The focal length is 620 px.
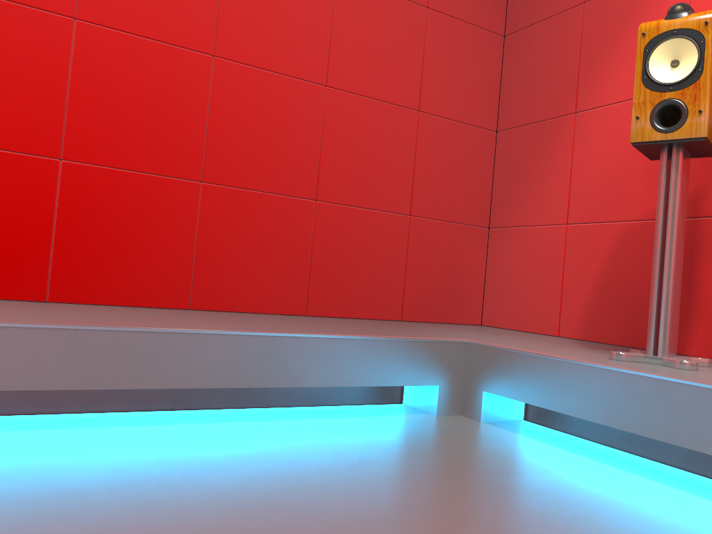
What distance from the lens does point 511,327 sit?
297 cm

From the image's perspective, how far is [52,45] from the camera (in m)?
2.13

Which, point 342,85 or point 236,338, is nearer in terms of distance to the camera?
point 236,338

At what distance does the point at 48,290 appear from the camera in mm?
2143

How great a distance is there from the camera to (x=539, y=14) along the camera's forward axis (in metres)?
2.99

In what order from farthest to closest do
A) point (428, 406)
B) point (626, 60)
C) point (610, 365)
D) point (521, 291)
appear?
1. point (521, 291)
2. point (626, 60)
3. point (428, 406)
4. point (610, 365)

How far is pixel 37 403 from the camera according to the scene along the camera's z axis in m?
1.59

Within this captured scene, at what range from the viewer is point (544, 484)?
1365 mm

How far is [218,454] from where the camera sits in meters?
1.38

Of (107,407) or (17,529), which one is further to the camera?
(107,407)

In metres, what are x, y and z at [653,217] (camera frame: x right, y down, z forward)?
(1.15, -0.19, 2.38)

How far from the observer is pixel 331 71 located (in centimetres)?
269

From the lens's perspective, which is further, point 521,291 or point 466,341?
point 521,291

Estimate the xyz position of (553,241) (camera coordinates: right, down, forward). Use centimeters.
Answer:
(90, -11, 279)

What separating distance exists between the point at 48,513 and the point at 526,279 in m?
2.35

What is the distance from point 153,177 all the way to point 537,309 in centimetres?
176

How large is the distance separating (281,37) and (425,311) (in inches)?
54.9

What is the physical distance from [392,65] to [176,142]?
109 cm

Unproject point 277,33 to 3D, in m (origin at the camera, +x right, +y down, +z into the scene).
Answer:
(-0.32, -0.97, 2.56)

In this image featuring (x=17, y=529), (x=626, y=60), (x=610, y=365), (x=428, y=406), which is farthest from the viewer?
(x=626, y=60)

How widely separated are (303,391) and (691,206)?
155cm

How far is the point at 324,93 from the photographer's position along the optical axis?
2672mm

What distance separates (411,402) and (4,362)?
1256 millimetres
